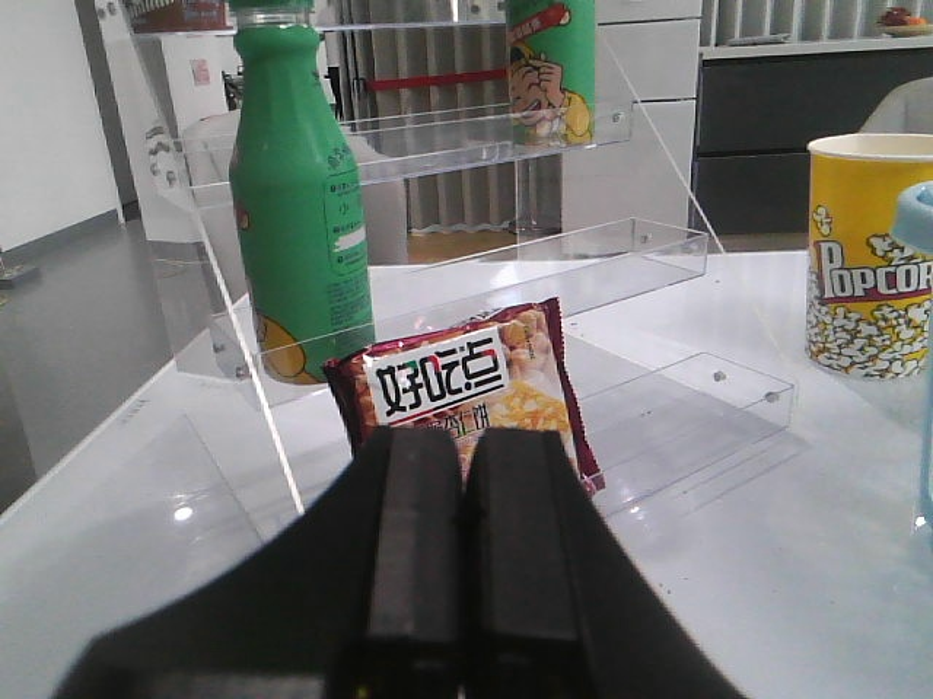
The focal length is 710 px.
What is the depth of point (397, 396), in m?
0.356
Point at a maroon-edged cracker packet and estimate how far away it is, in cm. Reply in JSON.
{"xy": [474, 385], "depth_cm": 37.9}
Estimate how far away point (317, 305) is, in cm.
37.3
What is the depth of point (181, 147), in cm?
43.3
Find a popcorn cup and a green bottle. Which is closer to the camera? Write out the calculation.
Popcorn cup: pixel (868, 255), depth ≈ 53.2 cm
Green bottle: pixel (299, 219), depth ≈ 35.7 cm
Depths: 35.7 < 53.2
Answer: green bottle
